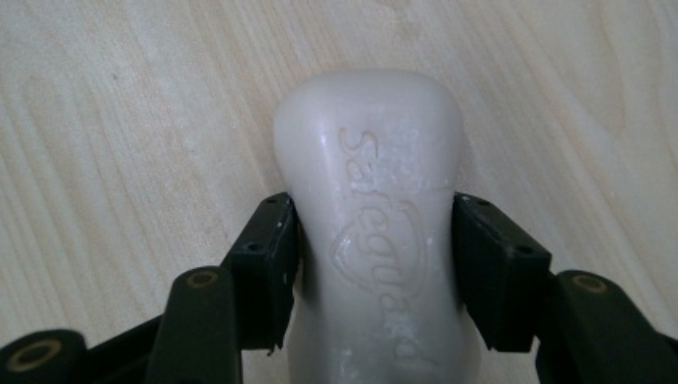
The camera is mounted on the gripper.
[request] Say how far point (x=287, y=252) is from the white soap bar at (x=371, y=208).
[reply] 21mm
[request] depth from camera for point (x=287, y=252)
[reply] 78mm
[request] Can you tell if the white soap bar at (x=371, y=208) is more than 100mm away from the camera?
[reply] no
[request] Do you think point (x=162, y=100) or point (x=378, y=253) is closer to the camera?
[reply] point (x=378, y=253)
